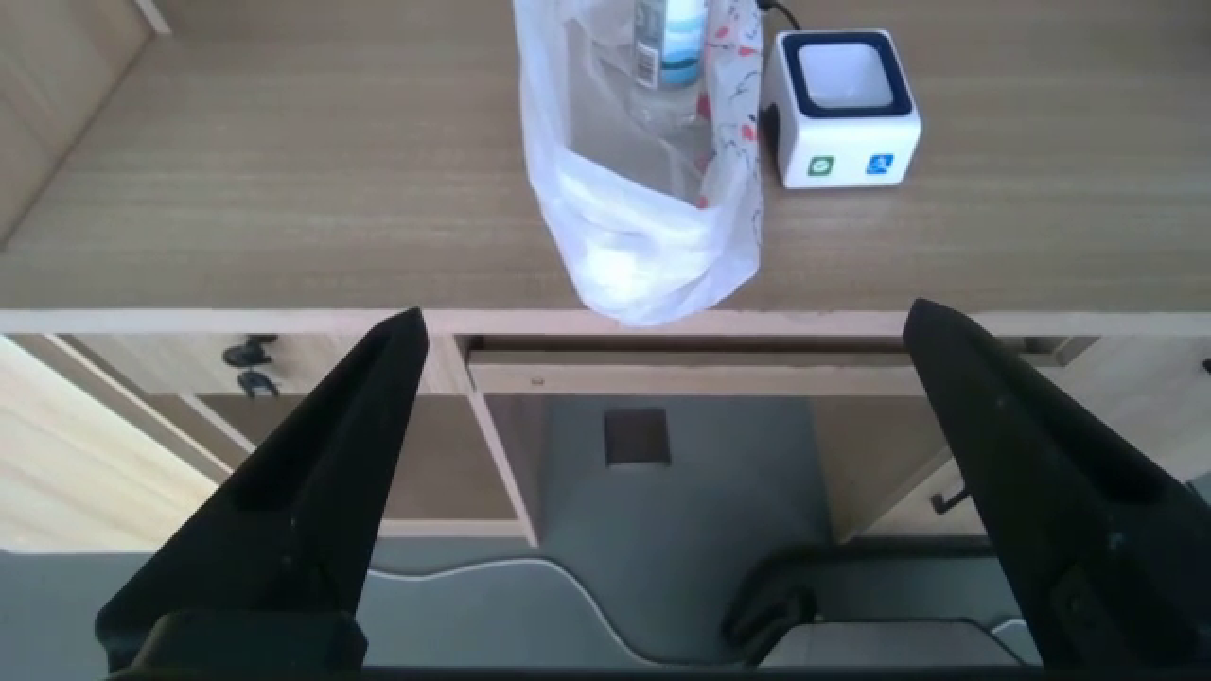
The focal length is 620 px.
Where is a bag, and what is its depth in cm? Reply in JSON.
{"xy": [649, 199], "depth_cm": 31.8}
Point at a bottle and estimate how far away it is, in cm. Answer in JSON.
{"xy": [657, 48], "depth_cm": 45.2}
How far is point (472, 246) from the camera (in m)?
0.443
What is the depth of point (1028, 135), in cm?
52.6
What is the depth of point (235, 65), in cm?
56.0
